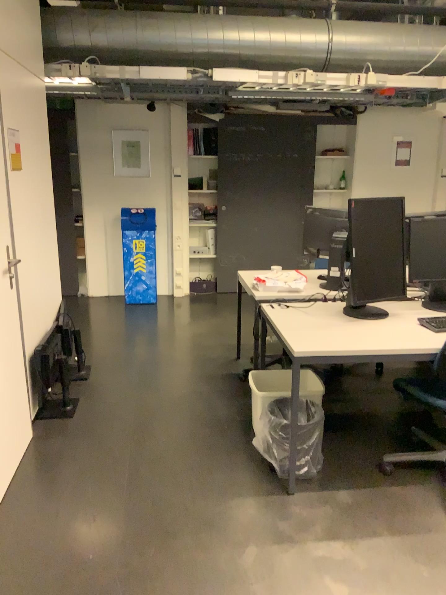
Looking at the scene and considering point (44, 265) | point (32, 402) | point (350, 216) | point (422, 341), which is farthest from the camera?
point (44, 265)

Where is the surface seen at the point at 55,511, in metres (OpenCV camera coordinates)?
(-0.75, 1.00, 2.23)

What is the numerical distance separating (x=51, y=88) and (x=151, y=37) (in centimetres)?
84

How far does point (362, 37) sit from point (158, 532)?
3.80m

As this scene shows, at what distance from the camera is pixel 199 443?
2.81 meters

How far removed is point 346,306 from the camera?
9.20 ft

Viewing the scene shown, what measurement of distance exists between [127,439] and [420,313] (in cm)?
180

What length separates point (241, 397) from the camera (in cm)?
341

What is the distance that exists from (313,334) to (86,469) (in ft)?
4.46

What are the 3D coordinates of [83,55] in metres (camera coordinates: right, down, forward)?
(-1.02, -1.74, 3.66)

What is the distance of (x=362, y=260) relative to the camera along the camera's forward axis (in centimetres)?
260

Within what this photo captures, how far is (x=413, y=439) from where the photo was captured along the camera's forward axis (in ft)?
8.90

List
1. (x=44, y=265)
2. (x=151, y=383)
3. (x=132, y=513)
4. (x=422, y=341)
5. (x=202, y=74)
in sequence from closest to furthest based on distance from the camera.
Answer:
(x=132, y=513) → (x=422, y=341) → (x=44, y=265) → (x=151, y=383) → (x=202, y=74)

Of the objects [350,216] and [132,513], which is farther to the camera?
[350,216]

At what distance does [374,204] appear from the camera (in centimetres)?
259

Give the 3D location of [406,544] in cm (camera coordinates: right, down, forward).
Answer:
(77, 106, 207)

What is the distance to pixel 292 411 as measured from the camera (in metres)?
2.59

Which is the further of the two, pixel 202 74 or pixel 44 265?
pixel 202 74

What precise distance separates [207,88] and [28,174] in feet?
6.51

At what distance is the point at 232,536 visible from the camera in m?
2.09

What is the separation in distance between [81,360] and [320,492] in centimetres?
192

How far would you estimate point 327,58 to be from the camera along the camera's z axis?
12.8 ft

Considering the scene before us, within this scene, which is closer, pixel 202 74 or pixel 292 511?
pixel 292 511
